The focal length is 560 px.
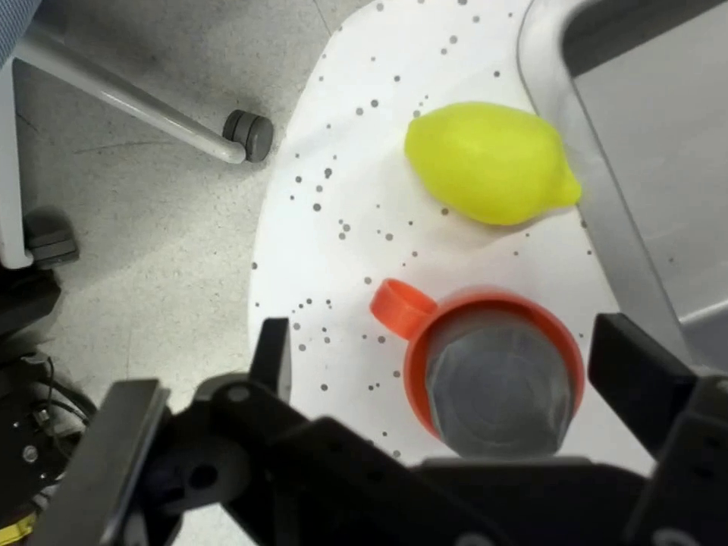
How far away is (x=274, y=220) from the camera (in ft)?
0.747

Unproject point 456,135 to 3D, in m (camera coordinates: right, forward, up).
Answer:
(0.029, 0.179, 0.044)

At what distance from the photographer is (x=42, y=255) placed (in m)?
0.800

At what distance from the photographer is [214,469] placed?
114 mm

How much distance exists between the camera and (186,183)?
809mm

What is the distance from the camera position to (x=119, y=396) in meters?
0.105

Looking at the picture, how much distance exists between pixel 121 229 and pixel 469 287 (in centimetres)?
74.8

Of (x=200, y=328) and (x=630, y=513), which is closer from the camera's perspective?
(x=630, y=513)

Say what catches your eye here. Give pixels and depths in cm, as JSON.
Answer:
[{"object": "lemon", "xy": [490, 163], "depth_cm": 17.6}, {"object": "sink", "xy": [611, 224], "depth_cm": 19.9}, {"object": "white speckled desk", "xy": [349, 274], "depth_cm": 22.7}]

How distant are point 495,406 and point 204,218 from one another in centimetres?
72.5

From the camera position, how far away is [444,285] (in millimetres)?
222

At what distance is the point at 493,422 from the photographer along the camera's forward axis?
0.502 feet

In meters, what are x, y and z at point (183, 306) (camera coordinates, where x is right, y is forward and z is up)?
(-0.278, 0.846, -0.052)

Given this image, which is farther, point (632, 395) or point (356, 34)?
point (356, 34)

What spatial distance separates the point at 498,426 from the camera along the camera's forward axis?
6.01 inches

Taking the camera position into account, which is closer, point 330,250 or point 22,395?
point 330,250

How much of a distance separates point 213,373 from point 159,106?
15.98 inches

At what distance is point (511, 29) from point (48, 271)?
84.7 centimetres
